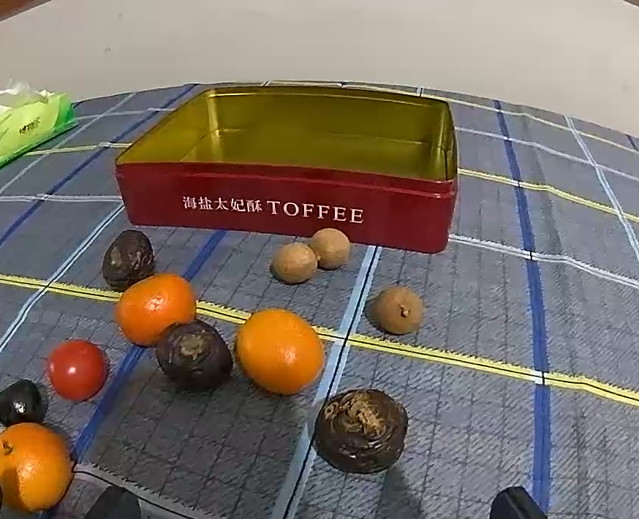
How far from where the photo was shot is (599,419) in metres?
0.184

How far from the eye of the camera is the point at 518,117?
1.740 ft

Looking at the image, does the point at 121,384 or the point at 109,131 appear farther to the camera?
the point at 109,131

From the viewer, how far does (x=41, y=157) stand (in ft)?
1.565

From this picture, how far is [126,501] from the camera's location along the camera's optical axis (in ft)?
0.282

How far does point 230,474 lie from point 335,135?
1.108 feet

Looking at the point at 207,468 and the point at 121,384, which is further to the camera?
the point at 121,384

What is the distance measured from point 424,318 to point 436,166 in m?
0.195

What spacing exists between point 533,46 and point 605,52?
0.422 ft

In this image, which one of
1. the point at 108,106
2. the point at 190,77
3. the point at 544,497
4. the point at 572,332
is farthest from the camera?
the point at 190,77

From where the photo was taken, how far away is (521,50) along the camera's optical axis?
625mm

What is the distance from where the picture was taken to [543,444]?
17.6 cm

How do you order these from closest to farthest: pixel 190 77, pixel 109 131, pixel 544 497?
pixel 544 497
pixel 109 131
pixel 190 77

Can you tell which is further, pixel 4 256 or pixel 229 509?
pixel 4 256

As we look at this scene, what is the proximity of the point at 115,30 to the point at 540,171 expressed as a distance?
75.5cm

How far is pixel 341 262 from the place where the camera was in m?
0.265

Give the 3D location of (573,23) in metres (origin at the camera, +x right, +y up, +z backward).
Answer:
(0.396, 0.408, -0.572)

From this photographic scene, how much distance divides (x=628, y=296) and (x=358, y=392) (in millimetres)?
220

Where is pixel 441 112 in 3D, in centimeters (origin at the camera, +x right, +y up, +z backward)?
(10.8, 13.8, -38.8)

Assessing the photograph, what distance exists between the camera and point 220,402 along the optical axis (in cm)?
19.9

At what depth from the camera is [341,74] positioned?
71.8 centimetres

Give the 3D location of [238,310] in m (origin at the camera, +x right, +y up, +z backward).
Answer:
(-0.045, -0.027, -0.245)

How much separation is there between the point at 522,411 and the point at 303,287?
138 mm
